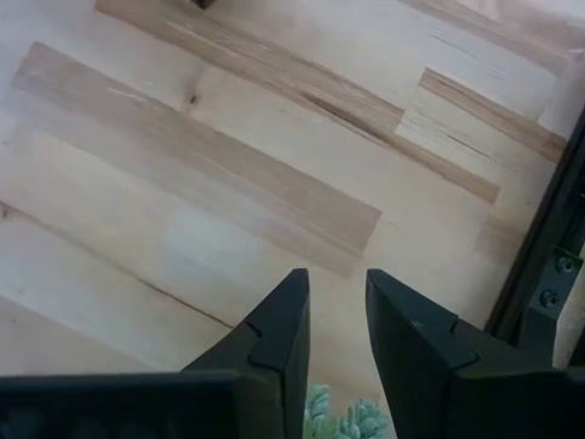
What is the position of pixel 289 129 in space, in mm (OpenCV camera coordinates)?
(-2, -51, 227)

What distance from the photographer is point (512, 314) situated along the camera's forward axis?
20.7cm

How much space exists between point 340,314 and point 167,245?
10.4 centimetres

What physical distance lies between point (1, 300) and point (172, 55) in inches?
6.50

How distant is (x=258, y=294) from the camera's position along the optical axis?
0.225 metres

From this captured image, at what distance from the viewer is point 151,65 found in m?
0.227

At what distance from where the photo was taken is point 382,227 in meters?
0.226

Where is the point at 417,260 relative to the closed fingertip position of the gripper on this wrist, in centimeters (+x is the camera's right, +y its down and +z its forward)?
(5.7, 0.5, 11.7)

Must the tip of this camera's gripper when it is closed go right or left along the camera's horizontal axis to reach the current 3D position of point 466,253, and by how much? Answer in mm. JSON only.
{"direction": "right", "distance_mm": 86}

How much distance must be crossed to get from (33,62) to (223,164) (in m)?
0.120

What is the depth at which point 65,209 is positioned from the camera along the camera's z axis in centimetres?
22.4

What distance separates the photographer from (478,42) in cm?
23.0

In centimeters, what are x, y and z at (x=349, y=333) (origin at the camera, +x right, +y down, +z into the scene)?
(3.2, 6.5, 22.4)

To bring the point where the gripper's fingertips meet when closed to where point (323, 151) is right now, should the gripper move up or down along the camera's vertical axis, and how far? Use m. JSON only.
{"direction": "up", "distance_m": 0.057}

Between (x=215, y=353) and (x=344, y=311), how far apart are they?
0.170 m

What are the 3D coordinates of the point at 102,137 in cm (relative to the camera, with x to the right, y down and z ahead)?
(-10.6, -4.6, 22.6)

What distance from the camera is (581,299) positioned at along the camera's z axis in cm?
22.6

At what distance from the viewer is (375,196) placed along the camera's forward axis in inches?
8.93

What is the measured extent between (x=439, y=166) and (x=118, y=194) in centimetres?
18.3

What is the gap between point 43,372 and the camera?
222 mm

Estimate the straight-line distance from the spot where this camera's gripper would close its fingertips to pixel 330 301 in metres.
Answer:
0.120

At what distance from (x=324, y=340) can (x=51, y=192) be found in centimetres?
17.3
